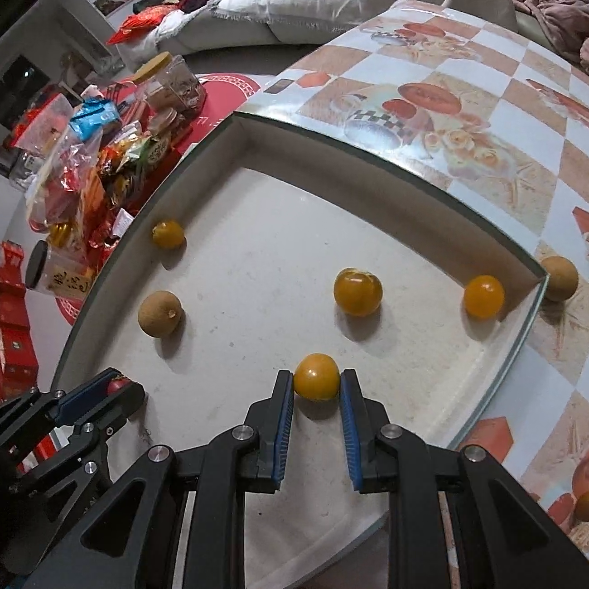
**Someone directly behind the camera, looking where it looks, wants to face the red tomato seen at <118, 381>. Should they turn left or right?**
left

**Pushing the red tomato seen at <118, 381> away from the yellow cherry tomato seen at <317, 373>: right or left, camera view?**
left

